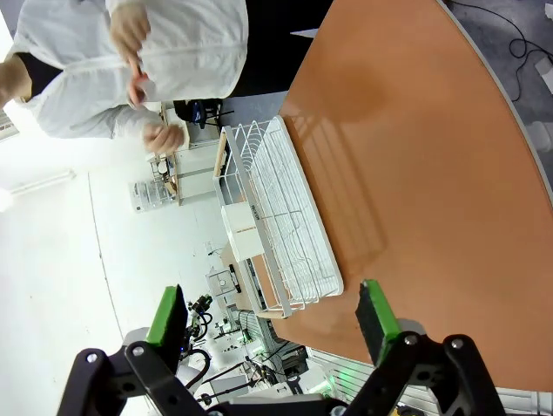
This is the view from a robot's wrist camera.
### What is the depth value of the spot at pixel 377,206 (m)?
~0.48 meters.

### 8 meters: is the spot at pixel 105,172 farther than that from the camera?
No.

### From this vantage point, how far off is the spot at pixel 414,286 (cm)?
~43 centimeters.

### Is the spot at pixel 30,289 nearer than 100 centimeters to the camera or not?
No.

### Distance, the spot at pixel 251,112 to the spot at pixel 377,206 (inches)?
~125 inches.

